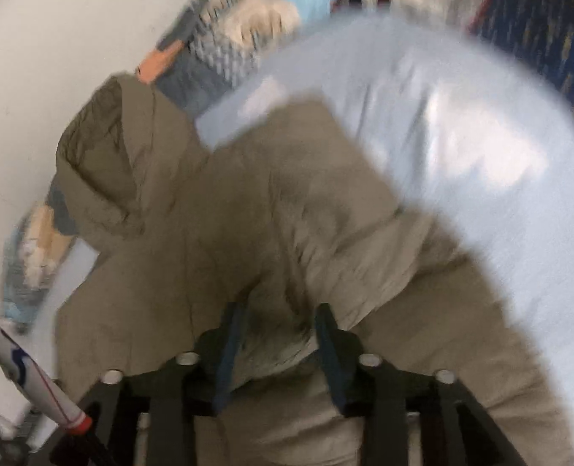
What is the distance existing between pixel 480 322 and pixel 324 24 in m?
0.56

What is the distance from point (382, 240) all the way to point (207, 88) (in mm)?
411

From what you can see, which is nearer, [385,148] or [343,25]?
[385,148]

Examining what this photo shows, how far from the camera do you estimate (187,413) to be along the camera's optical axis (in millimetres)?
53

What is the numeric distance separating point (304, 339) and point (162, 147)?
28.2cm

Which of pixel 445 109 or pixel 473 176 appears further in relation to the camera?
pixel 445 109

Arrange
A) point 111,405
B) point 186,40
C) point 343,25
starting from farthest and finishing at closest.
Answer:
point 186,40 → point 343,25 → point 111,405

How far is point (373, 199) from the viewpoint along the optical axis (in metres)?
0.14

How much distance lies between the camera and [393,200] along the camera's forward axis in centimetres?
13.8

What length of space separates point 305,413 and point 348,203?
12.0cm

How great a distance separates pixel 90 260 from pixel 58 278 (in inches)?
9.98

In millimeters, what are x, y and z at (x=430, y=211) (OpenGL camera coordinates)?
(83, 13, -133)

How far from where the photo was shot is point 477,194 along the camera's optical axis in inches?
5.90

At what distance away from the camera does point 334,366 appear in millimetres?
76

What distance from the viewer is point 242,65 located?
1.271ft

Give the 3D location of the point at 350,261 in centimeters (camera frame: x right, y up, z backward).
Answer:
(3.3, -1.4, -13.0)

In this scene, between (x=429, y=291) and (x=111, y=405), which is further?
(x=429, y=291)

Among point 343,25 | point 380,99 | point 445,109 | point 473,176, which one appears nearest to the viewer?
point 473,176

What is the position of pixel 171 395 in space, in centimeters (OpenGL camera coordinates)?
(-3.1, -4.5, -5.6)

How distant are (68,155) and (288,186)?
0.40 metres

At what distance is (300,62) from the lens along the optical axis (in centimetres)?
35.8

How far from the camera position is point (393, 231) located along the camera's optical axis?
0.13 meters

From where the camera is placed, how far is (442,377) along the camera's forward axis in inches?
2.41
